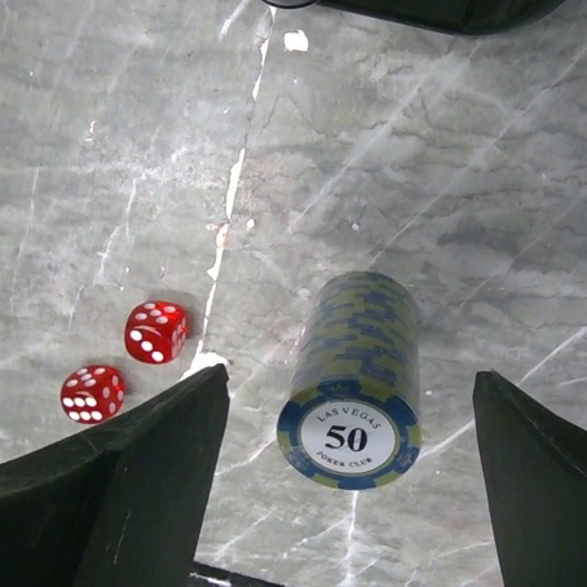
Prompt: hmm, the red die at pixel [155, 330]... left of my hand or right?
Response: left

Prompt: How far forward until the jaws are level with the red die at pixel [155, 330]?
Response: 0.041 m

